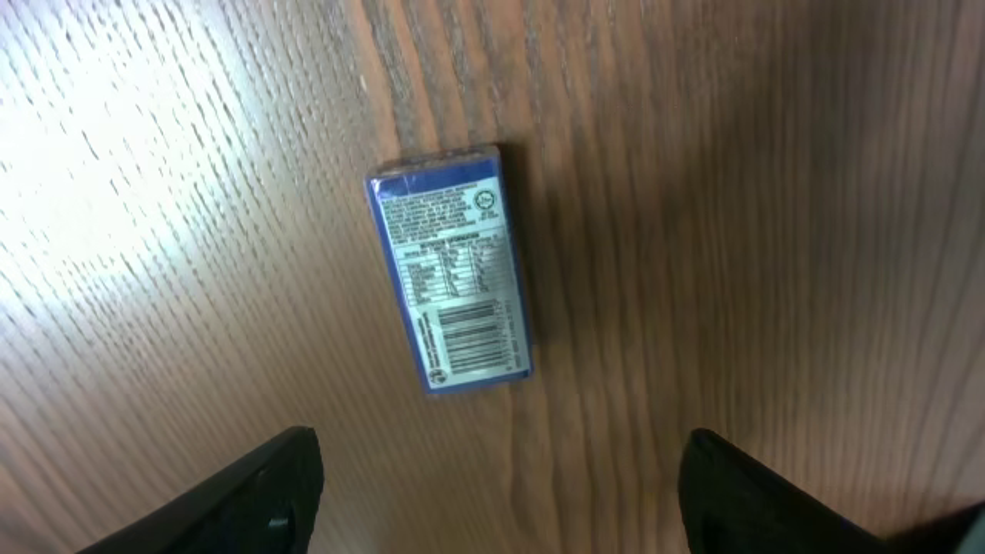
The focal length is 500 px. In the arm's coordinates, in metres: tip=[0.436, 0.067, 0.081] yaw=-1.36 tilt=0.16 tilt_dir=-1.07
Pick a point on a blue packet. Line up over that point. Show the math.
Blue packet: at (436, 197)
Going straight down, the gripper lands at: (460, 300)
Gap right in the image ~ -0.006 m
Gap up in the image ~ 0.032 m
Image right, in the arm's axes = (cos(yaw), sin(yaw)) = (cos(-1.36), sin(-1.36)) = (0.209, -0.978)
Image up, in the arm's axes = (-sin(yaw), cos(yaw)) = (0.978, 0.209)
Move = gap right * image right + gap up * image up = -0.006 * (0.209, -0.978) + 0.032 * (0.978, 0.209) = (0.030, 0.013) m
Target = tip + move = (0.436, 0.067) + (0.030, 0.013) = (0.466, 0.080) m
Distance to move = sqrt(0.030**2 + 0.013**2) = 0.033 m
Lined up before the move (within 0.02 m)? 0.033 >= 0.02, so no
